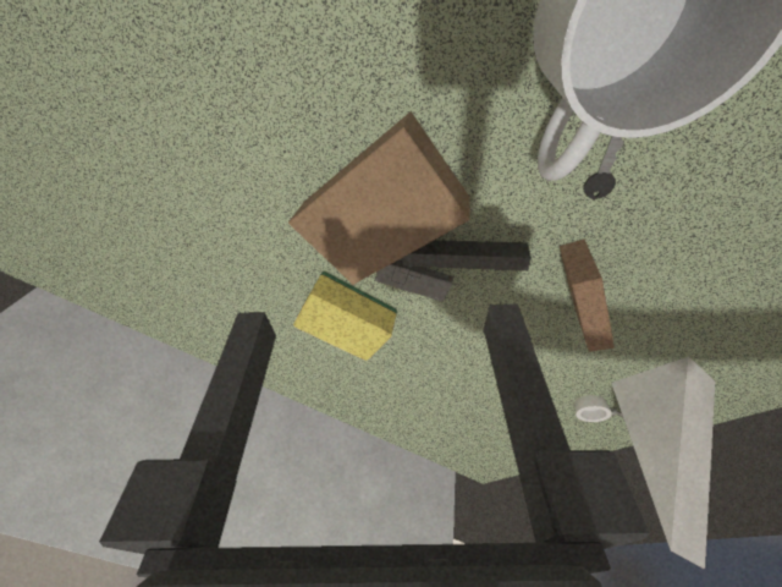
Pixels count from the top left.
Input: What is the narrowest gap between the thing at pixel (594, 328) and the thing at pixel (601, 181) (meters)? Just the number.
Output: 0.04
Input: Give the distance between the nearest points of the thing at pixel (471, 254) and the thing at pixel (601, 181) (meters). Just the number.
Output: 0.05
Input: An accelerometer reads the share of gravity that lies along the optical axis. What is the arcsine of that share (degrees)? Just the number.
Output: 46
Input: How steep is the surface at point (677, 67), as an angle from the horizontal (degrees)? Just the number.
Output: 90
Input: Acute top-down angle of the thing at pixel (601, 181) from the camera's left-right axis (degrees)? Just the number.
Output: 78
